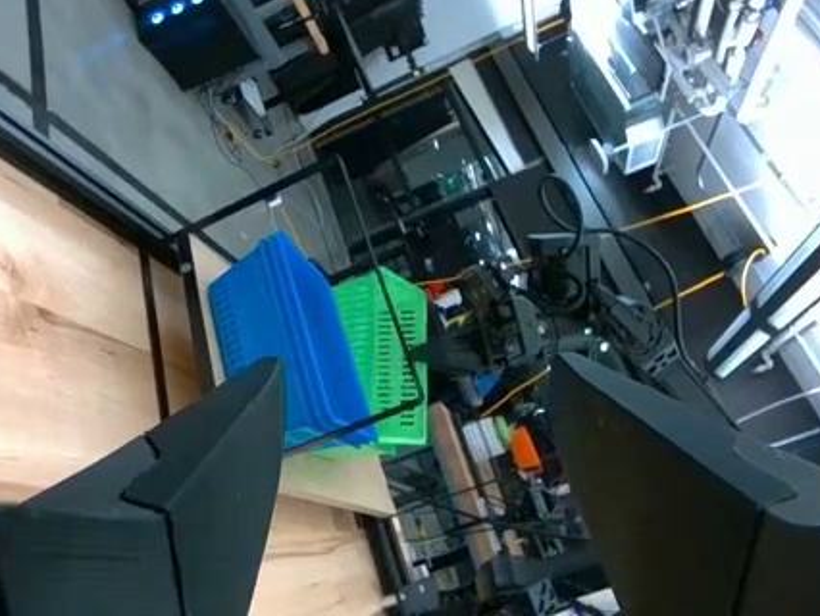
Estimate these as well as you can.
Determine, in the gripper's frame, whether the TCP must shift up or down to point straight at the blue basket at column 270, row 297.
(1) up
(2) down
(2)
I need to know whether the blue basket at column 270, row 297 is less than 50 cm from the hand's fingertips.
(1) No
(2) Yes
(2)
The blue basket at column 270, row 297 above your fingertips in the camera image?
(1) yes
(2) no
(1)
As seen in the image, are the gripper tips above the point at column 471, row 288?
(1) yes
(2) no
(2)
